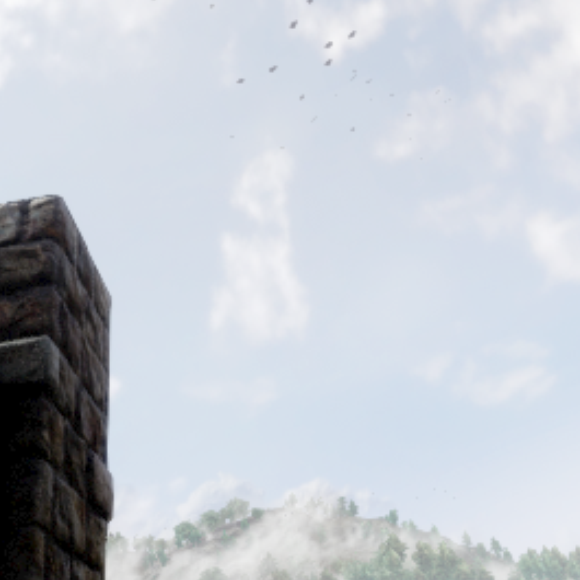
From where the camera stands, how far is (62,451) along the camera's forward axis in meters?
4.02

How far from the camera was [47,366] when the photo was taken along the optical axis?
12.5 ft

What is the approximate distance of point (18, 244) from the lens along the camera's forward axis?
4.32 m

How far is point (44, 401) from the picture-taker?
384 cm

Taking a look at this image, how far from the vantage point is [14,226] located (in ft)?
14.4

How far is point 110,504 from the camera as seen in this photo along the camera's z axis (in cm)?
479

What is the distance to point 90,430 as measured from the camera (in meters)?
4.63

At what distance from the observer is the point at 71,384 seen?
4.31 m

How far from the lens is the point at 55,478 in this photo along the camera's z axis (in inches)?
152

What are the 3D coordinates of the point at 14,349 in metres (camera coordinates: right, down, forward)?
(-1.47, 0.29, 3.88)

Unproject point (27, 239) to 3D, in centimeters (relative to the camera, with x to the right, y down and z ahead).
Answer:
(-159, -33, 433)
